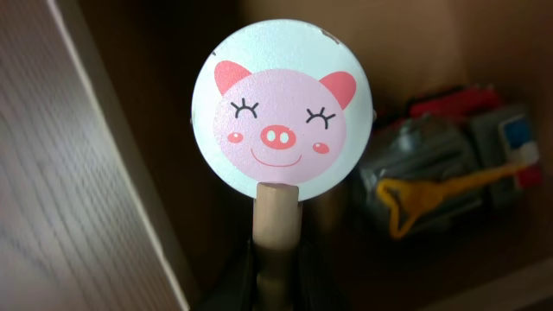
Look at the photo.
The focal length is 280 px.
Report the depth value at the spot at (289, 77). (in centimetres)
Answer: Approximately 7.6 centimetres.
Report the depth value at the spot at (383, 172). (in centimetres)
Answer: Approximately 11.6 centimetres.
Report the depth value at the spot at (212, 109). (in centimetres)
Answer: Approximately 8.0 centimetres.
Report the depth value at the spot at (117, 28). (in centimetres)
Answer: Approximately 10.3 centimetres.
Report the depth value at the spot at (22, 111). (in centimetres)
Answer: Approximately 17.0 centimetres.
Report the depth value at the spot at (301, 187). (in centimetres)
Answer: Approximately 8.4 centimetres.
